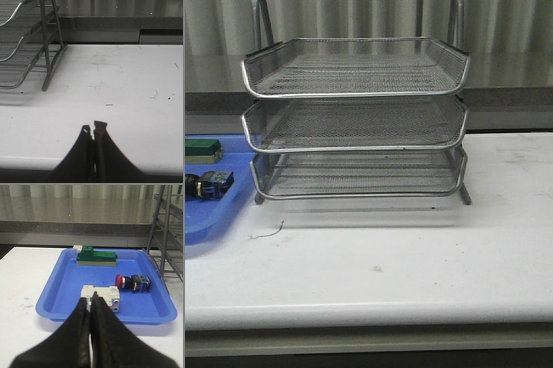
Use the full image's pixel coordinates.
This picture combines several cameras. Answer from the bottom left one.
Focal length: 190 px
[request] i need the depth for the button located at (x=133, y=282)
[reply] 43.0 centimeters
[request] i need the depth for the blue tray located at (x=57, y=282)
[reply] 44.9 centimeters
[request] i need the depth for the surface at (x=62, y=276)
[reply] 48.8 centimeters
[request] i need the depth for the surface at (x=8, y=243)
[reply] 68.5 centimeters
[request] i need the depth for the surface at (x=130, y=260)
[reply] 58.6 centimeters
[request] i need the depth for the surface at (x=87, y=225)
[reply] 63.8 centimeters
